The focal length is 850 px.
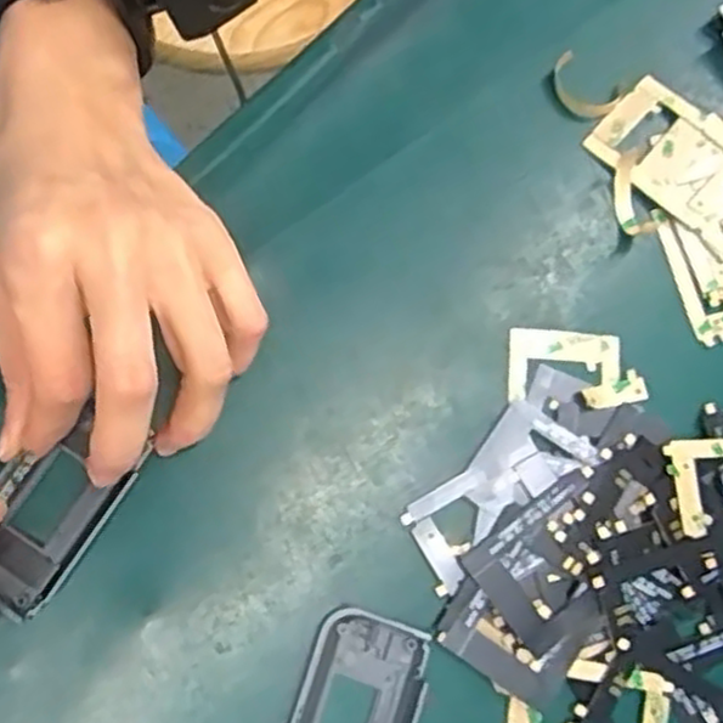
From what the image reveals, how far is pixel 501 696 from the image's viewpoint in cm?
28.8

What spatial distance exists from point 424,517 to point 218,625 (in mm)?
80

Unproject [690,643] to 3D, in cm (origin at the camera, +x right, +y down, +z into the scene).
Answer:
(10.9, 9.5, 30.0)

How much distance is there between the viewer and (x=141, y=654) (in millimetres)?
275

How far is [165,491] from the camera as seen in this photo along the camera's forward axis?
28.8cm

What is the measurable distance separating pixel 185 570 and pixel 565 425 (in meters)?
0.143

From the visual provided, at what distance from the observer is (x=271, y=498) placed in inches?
11.54

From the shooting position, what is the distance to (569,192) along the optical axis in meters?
0.336

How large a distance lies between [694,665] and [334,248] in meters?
0.187

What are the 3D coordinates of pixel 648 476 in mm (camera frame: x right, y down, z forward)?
(96, 40, 304)

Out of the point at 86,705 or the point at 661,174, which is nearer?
the point at 86,705

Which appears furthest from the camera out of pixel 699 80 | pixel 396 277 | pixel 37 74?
pixel 699 80

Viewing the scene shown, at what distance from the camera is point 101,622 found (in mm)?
276

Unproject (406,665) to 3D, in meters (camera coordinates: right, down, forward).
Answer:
(0.014, 0.101, 0.284)

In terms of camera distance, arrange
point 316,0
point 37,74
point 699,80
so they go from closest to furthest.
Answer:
point 37,74
point 699,80
point 316,0

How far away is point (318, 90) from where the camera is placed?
0.326m

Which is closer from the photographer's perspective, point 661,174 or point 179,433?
point 179,433

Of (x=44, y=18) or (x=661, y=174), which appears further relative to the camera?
(x=661, y=174)

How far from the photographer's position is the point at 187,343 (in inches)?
10.01

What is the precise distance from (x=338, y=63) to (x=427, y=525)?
17.6cm

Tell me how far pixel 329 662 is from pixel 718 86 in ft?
0.869

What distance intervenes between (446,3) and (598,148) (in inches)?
3.21

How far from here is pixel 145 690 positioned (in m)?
0.272
